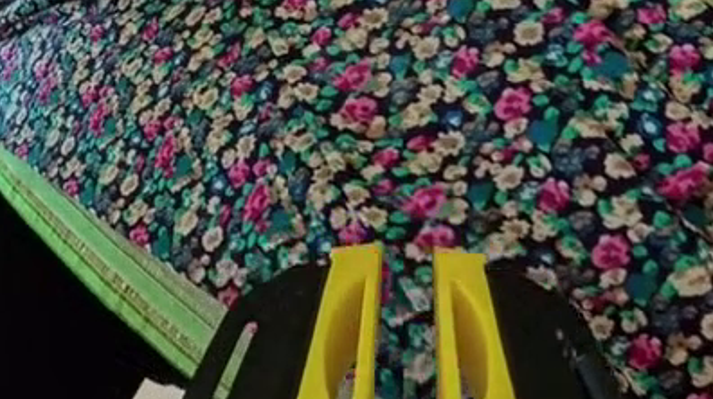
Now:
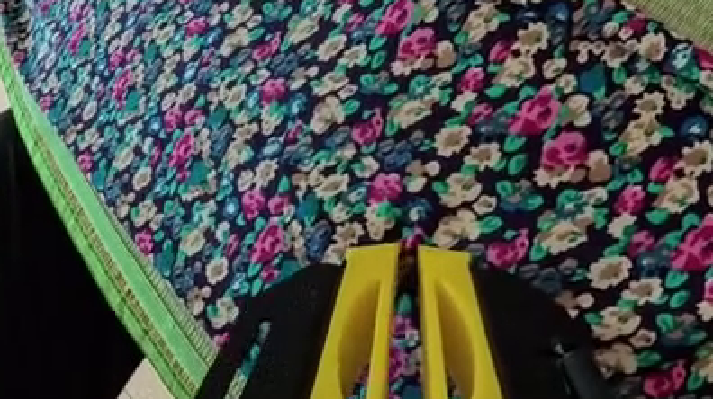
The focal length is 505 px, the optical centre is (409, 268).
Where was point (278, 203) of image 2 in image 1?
[261, 167]
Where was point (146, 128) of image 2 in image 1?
[127, 144]
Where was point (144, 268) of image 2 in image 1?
[141, 261]
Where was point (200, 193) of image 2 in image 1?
[188, 181]
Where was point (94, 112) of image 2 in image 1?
[73, 145]
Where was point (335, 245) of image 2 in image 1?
[315, 184]
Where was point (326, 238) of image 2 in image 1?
[307, 180]
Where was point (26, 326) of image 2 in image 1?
[19, 368]
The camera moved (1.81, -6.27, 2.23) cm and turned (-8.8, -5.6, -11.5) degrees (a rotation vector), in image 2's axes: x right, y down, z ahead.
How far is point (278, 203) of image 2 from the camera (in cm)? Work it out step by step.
In image 1: (261, 167)
Lens distortion: small
Without the rotation = (261, 167) rotated by (8.8, 5.6, 11.5) degrees = (339, 63)
Parallax in y = 63 - 203 = -140 px
Pixels from centre = 63 - 268 = -205 px
Depth = (focal length * move down - pixels from centre * move ahead) / parallax = (505 * (-6.27) - (-205) * 2.23) / (-140) = (-3166.35 - (-457.15)) / (-140) = -2709.2 / (-140) = 19.4 cm
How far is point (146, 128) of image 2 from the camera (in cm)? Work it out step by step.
In image 1: (127, 144)
Lens distortion: too large to triangulate
Estimated depth ~ 21.7 cm
